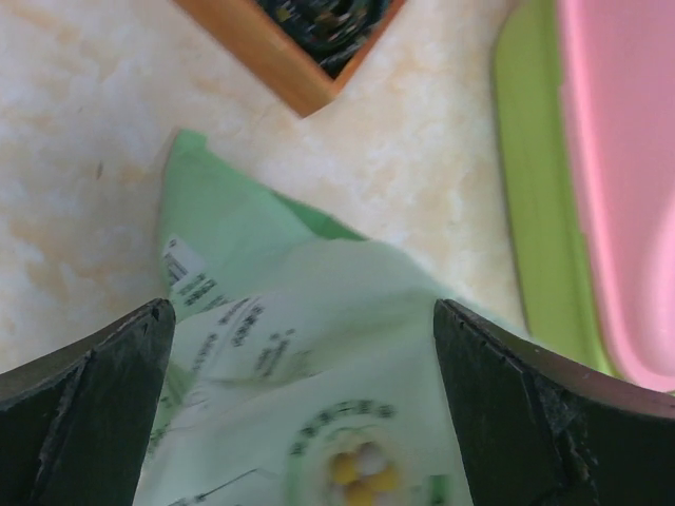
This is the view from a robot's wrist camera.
<question>Hey, which is nearer the camera, the spot at pixel x=229, y=116 or the spot at pixel x=64, y=313?</question>
<answer>The spot at pixel x=64, y=313.</answer>
<question>Which is closer to where the photo was taken from, the spot at pixel x=109, y=463 or the spot at pixel x=529, y=273?</question>
<answer>The spot at pixel x=109, y=463.</answer>
<question>Does the spot at pixel x=595, y=403 appear deeper in the image than the spot at pixel x=149, y=31? True or false?</question>
<answer>False.</answer>
